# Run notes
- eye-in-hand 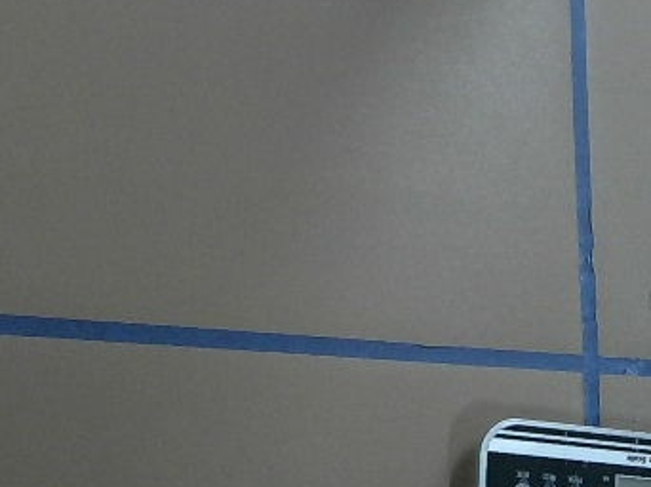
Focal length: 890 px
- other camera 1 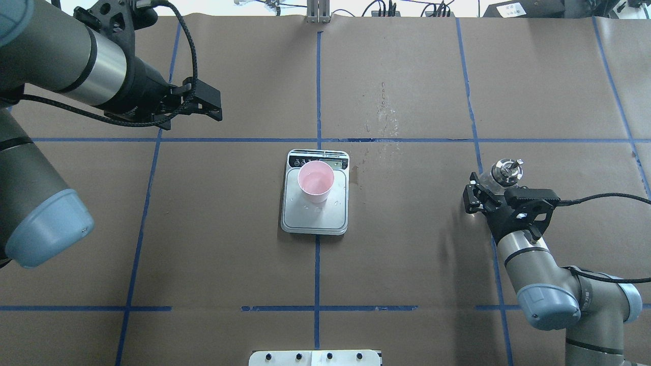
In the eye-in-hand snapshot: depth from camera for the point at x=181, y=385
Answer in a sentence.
The image puts the point at x=181, y=385 at a depth of 44 cm.
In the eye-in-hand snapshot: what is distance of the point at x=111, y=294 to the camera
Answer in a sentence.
The image puts the point at x=111, y=294 at a depth of 44 cm.
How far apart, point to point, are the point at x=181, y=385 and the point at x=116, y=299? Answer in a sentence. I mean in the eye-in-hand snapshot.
The distance from the point at x=181, y=385 to the point at x=116, y=299 is 5 cm.
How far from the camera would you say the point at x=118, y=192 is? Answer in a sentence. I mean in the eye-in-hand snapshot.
The camera is separated from the point at x=118, y=192 by 46 cm.
